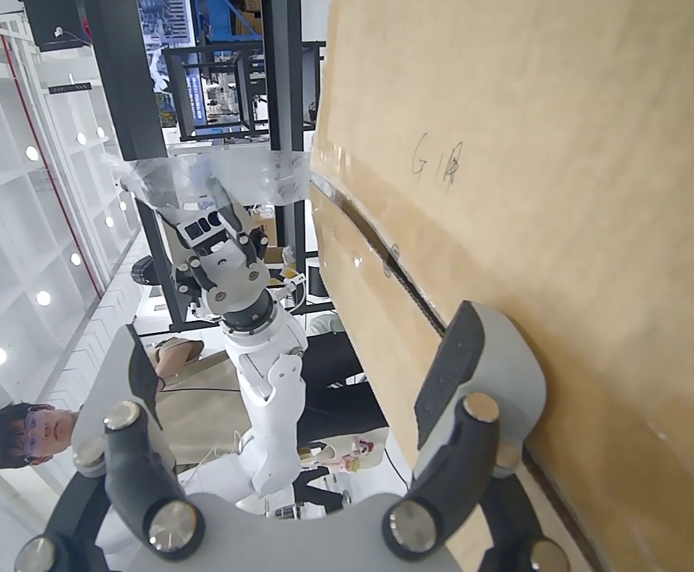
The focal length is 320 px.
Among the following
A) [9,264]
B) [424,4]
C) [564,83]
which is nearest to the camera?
[564,83]

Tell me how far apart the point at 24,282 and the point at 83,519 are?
539.6 cm

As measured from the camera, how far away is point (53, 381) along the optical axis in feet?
11.79

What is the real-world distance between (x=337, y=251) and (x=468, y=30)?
0.15m

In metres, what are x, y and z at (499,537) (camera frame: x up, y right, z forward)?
(-0.058, 0.035, 0.075)

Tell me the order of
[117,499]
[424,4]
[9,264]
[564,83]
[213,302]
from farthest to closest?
[9,264], [213,302], [424,4], [564,83], [117,499]

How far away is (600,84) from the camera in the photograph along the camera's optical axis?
0.231 ft

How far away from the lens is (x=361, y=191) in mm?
188

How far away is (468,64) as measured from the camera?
0.10 metres

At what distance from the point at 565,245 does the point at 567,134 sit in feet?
0.09

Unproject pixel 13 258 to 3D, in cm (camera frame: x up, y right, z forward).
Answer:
(34.3, -426.2, 350.3)

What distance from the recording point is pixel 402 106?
0.14m

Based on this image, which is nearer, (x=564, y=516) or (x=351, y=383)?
(x=564, y=516)

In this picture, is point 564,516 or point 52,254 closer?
point 564,516

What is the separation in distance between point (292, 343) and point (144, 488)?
1.205 feet

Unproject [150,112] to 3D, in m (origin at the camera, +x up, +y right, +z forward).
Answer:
(0.405, -0.457, 0.682)

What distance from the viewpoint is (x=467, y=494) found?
6.5 cm

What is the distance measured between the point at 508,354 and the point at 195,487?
0.61 metres

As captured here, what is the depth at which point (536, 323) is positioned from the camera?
0.304ft

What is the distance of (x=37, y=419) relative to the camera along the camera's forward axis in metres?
0.88

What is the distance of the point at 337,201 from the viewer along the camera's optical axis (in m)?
0.22

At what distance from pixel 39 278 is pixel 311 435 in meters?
4.96
